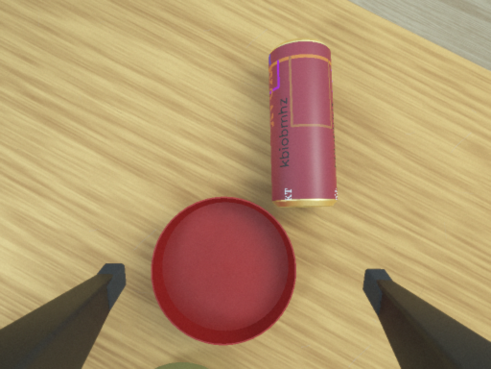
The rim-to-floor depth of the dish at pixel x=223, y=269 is 2.3 cm.
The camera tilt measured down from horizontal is 84 deg.
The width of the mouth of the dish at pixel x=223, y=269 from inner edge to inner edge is 11.6 cm.
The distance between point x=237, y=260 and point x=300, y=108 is 14.1 cm.
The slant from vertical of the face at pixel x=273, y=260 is 90 deg.
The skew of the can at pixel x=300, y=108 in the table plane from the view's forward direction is 3 deg.
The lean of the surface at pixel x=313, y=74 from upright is 77 deg.
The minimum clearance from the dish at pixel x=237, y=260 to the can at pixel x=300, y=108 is 0.8 cm.
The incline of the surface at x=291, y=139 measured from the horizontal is 29 deg.
